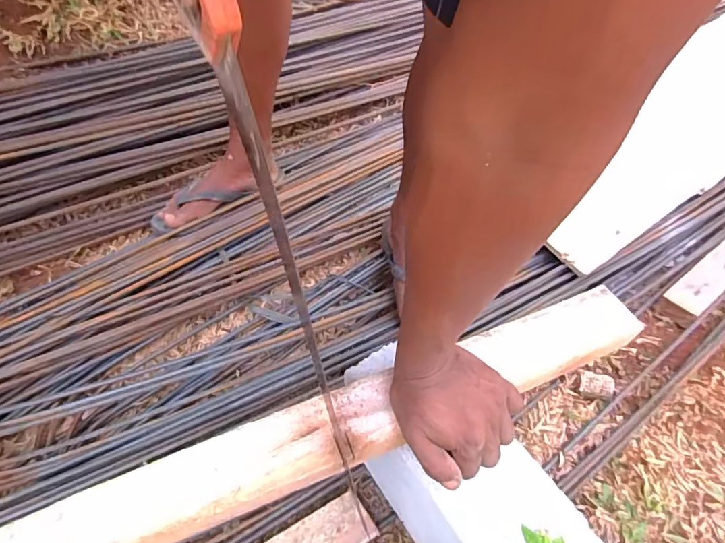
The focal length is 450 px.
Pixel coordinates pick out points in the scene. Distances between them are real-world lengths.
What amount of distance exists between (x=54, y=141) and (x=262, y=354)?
670mm

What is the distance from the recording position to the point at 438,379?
0.39m

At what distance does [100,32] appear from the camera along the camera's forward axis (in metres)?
1.12

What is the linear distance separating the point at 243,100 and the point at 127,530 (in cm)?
34.8

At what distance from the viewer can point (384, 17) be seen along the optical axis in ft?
4.07

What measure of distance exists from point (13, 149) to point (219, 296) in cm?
57.3

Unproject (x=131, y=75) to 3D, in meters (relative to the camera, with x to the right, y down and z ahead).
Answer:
(-0.588, -0.494, 1.094)

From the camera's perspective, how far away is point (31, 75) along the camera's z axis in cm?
100.3

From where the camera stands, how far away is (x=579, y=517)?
40.4 centimetres

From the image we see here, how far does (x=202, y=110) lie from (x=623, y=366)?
954 millimetres

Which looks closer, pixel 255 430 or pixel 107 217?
pixel 255 430

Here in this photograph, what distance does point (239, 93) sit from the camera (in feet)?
1.02

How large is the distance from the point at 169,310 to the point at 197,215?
17.1 cm

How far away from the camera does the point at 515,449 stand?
0.44 metres

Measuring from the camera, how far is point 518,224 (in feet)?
0.75

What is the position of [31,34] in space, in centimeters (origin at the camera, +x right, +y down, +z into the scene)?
(-80.0, -56.9, 102.1)

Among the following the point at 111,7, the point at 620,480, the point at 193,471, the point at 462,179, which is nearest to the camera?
the point at 462,179

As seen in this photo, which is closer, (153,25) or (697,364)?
(697,364)

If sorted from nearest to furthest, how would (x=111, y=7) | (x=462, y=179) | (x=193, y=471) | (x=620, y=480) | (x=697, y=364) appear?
(x=462, y=179) → (x=193, y=471) → (x=620, y=480) → (x=697, y=364) → (x=111, y=7)

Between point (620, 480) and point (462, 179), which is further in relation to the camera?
point (620, 480)

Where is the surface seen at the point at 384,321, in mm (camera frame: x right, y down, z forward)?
(28, 76, 694)

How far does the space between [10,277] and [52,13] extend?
0.72 meters

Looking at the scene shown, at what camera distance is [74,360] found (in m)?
0.63
